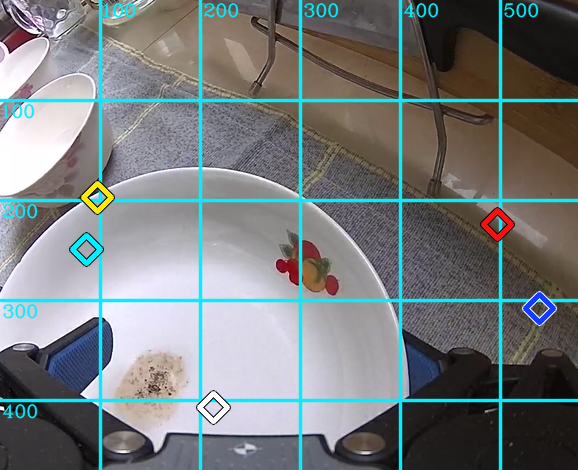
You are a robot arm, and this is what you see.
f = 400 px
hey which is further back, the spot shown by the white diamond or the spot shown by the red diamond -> The spot shown by the red diamond sits farther back.
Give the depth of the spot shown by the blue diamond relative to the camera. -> Estimated at 165 millimeters.
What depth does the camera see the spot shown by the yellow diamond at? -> The depth is 147 millimeters.
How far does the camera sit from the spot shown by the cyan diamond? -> Roughly 150 millimeters from the viewpoint.
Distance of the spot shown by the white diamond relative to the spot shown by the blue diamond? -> About 152 millimeters apart.
